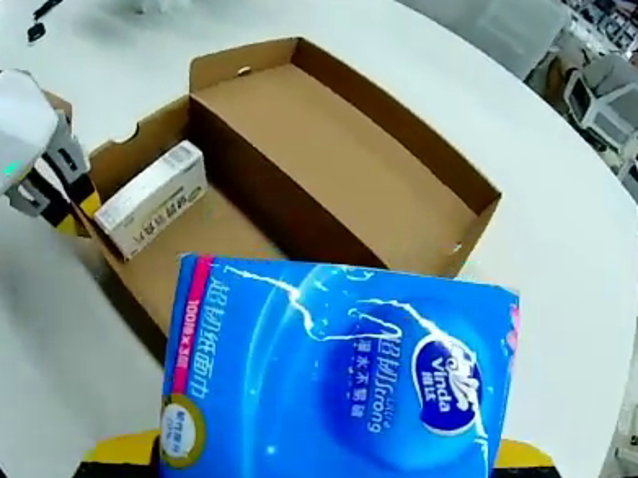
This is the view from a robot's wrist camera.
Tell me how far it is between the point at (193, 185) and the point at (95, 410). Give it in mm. 244 mm
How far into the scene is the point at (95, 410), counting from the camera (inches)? 9.4 in
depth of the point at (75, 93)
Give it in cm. 41.7 cm
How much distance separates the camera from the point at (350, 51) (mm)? 570 mm
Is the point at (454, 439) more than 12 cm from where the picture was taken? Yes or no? no
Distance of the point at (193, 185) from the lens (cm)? 33.3 cm
